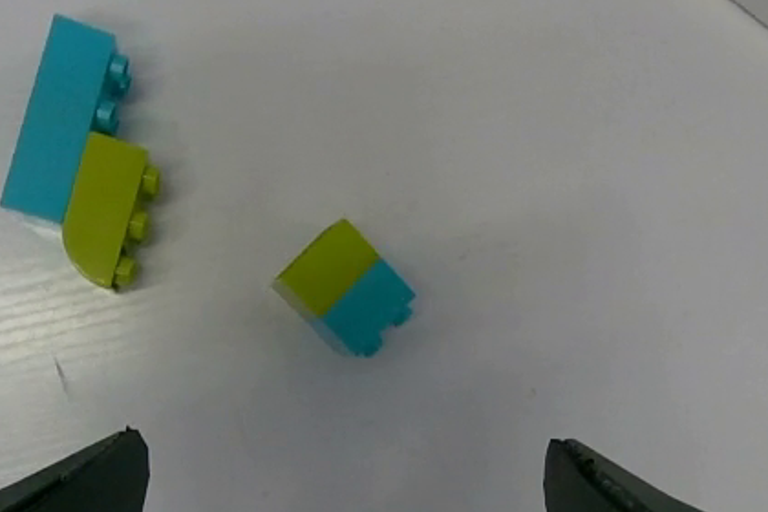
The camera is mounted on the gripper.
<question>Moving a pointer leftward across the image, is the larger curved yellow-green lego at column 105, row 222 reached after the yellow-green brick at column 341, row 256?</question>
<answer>yes</answer>
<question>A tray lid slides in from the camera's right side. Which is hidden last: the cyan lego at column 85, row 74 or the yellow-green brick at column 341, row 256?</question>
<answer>the cyan lego</answer>
